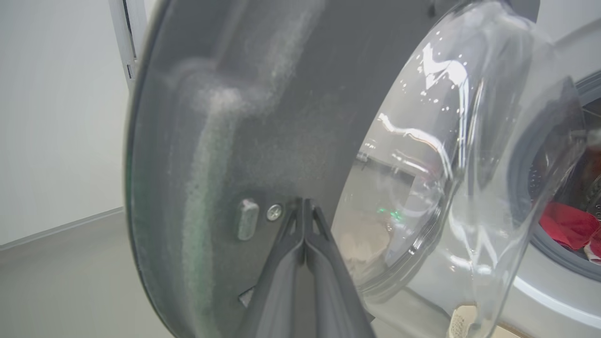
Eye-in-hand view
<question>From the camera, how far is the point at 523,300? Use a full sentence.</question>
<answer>From where the picture was taken, the point at 523,300 is about 41.4cm away.</answer>
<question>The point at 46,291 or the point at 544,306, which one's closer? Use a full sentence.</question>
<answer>For the point at 544,306 versus the point at 46,291, closer to the camera is the point at 544,306.</answer>
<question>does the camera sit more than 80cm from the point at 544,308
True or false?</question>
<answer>false</answer>
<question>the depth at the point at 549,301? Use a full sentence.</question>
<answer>Along the camera's viewing axis, the point at 549,301 is 39.0cm out.</answer>
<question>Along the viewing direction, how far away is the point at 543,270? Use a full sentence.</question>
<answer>Seen from the camera, the point at 543,270 lies at a depth of 38.7cm.</answer>
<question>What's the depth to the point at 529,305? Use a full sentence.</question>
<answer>The estimated depth of the point at 529,305 from the camera is 40.9cm.</answer>
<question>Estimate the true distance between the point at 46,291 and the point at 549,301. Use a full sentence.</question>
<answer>The point at 549,301 lies at a distance from the point at 46,291 of about 106.1cm.</answer>
